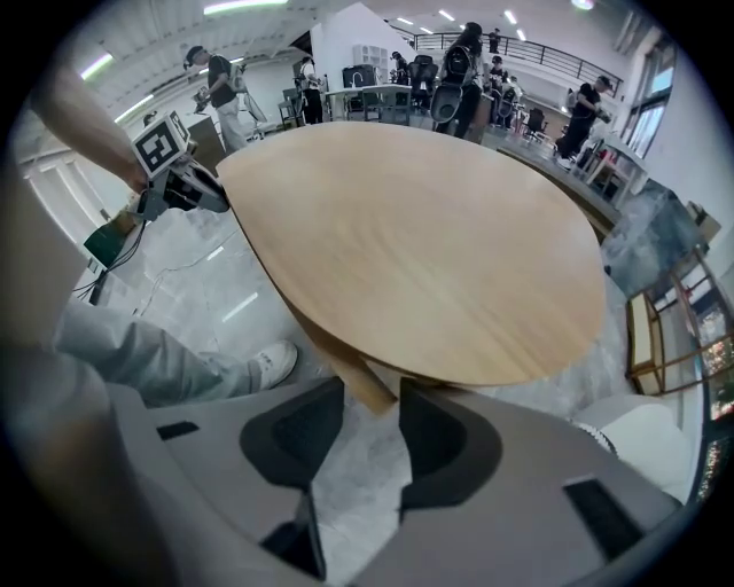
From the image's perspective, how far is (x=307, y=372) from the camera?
0.477 m

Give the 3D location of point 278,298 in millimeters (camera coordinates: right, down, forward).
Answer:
(-351, 12, 618)

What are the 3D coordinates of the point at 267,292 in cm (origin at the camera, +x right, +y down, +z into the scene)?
(-40.6, -1.0, 63.2)

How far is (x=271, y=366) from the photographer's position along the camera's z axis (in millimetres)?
415

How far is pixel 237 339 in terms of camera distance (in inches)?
20.94

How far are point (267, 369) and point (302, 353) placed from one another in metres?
0.120

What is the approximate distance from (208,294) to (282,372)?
60.1 centimetres

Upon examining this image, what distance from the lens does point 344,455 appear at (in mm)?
360

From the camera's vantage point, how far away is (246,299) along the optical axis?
61.9 centimetres

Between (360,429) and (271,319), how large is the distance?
1.513ft

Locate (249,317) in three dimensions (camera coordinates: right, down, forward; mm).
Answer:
(-457, 81, 579)

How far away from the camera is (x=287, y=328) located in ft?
1.810

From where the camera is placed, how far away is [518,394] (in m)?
0.411

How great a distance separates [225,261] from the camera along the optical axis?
74.6cm

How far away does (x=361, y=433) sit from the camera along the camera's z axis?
39.0 centimetres

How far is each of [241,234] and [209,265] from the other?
0.842 feet
